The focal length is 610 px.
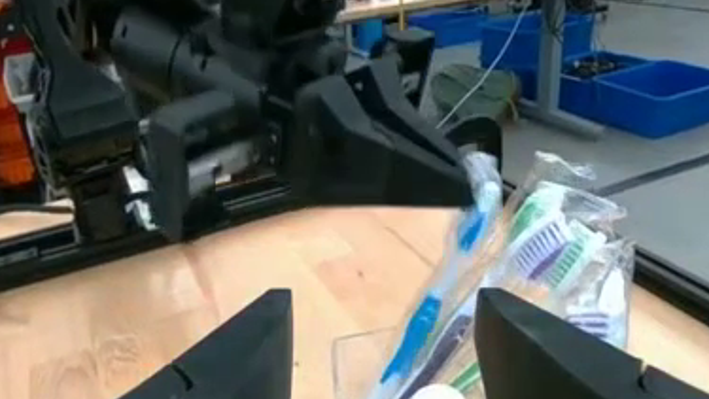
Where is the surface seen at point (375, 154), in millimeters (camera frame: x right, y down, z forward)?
(8, -19, 251)

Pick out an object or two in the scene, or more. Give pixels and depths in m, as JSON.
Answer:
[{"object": "blue toothbrush", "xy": [445, 286], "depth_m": 0.271}]

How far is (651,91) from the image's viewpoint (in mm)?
3108

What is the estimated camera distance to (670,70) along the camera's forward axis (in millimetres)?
3069

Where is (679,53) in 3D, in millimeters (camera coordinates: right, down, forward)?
(2064, -926, 3976)

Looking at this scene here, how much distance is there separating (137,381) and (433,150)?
28.4 cm

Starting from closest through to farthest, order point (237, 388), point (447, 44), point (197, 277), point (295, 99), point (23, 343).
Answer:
1. point (237, 388)
2. point (295, 99)
3. point (23, 343)
4. point (197, 277)
5. point (447, 44)

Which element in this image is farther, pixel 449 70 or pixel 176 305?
pixel 449 70

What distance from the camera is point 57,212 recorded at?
63.3cm

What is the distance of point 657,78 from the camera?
308.5 centimetres

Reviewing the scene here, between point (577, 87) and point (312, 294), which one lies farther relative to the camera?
point (577, 87)

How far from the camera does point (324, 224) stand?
0.606 m

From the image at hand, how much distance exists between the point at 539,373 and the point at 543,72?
314.3cm

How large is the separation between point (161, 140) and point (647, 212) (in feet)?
7.641

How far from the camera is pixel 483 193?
25.1 centimetres

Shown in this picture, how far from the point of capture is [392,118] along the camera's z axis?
27.4 cm

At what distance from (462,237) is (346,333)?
0.716 ft

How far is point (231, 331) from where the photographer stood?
8.3cm
